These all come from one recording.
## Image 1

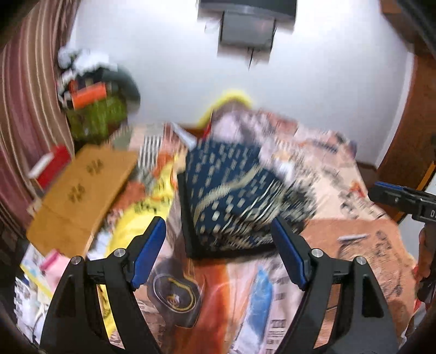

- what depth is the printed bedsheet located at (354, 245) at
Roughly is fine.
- 28 centimeters
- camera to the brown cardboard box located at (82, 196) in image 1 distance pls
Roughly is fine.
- 42 centimeters
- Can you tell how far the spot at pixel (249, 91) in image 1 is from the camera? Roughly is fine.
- 129 centimeters
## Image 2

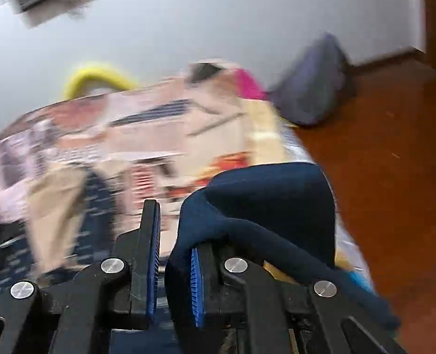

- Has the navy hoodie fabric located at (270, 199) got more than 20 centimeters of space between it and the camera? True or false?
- false
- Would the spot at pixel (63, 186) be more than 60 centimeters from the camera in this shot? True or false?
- false
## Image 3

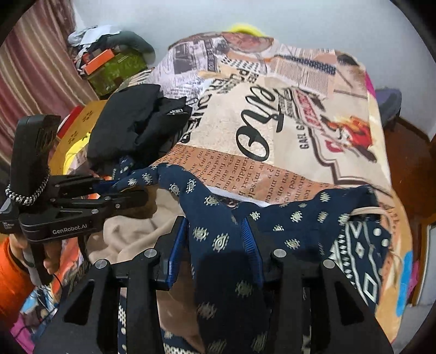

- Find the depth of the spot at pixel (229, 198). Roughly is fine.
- 20 centimeters
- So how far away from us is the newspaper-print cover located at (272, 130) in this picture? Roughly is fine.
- 22 centimeters
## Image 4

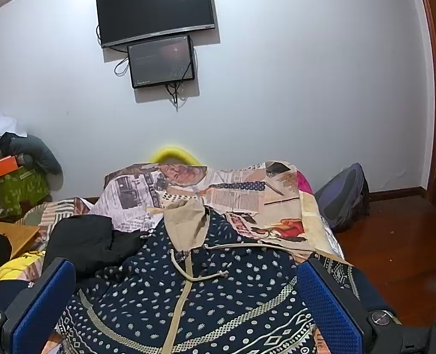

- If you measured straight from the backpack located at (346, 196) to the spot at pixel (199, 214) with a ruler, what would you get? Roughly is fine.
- 122 centimeters
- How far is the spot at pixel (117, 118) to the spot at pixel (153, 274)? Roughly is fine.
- 142 centimeters
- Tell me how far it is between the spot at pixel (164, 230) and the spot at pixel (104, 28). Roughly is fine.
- 146 centimeters
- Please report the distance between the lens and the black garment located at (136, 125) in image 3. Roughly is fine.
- 31 centimeters
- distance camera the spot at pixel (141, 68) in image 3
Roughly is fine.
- 131 centimeters
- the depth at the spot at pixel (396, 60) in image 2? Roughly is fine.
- 170 centimeters
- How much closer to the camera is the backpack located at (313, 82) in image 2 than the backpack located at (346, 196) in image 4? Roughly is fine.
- 24 centimeters
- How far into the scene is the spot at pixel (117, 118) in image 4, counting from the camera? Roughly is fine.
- 167 centimeters
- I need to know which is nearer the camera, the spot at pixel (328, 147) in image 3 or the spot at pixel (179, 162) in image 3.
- the spot at pixel (328, 147) in image 3
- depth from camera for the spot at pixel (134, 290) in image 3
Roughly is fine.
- 5 centimeters
